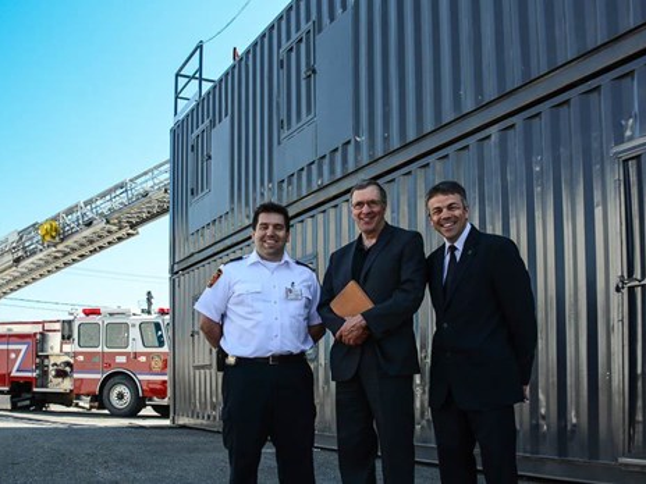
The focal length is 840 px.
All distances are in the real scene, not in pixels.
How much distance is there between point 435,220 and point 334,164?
4039 mm

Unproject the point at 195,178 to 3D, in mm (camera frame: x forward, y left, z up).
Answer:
(11621, 1769, 880)

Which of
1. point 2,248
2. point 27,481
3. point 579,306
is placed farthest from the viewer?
point 2,248

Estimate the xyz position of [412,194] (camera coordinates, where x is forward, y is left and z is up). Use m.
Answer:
(6.19, -0.66, 0.35)

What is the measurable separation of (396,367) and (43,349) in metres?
15.5

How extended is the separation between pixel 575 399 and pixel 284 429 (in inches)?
68.9

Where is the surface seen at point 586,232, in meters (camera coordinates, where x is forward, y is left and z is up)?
(4.52, -1.41, 0.05)

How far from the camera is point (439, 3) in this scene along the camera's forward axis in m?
5.96

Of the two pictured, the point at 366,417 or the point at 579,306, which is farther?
the point at 579,306

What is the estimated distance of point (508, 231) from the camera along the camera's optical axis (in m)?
5.14

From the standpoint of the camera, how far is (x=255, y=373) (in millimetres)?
3648

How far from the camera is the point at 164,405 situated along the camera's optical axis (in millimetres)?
15726

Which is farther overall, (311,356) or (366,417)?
(311,356)

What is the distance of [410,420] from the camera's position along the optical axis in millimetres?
3426

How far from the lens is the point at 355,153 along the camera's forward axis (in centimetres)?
705

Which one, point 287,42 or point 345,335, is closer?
point 345,335

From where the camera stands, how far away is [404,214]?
20.6 ft

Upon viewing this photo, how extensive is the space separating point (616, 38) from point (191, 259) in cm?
809

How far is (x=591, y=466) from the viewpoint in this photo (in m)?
4.38

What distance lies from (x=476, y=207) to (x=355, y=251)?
200 centimetres

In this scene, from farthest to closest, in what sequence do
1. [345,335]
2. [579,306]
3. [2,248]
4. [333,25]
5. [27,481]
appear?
[2,248] > [333,25] > [27,481] > [579,306] > [345,335]

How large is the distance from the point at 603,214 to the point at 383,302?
1587 millimetres

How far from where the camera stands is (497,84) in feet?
17.3
